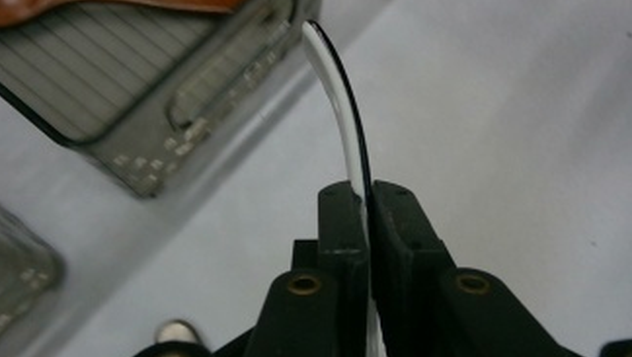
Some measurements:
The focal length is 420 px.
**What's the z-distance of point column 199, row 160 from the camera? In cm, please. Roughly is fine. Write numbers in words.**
Twenty-two centimetres.

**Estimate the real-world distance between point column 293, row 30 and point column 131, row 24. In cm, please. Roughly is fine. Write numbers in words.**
Nine centimetres.

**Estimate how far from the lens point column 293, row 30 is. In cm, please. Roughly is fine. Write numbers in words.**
Twenty-two centimetres.

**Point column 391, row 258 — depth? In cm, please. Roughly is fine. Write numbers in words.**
Eight centimetres.

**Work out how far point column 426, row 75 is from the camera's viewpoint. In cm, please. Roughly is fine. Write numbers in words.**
Twenty-six centimetres.

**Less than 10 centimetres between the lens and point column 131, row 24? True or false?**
False.

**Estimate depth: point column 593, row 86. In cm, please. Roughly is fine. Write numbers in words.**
Twenty-seven centimetres.

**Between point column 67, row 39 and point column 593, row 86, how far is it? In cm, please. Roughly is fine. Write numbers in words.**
Thirty-two centimetres.

